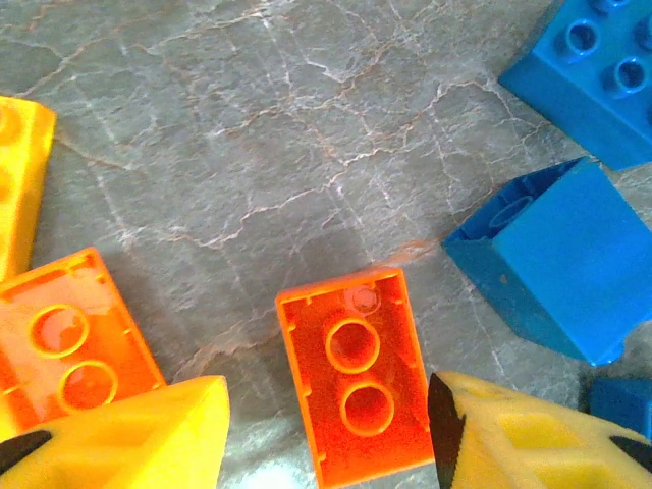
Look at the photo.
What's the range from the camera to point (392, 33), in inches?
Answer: 4.8in
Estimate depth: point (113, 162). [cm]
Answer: 11.6cm
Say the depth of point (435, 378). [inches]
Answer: 3.4in
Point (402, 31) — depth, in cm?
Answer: 12.2cm
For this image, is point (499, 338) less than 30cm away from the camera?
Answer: Yes
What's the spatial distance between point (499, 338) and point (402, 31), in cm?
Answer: 9.9cm
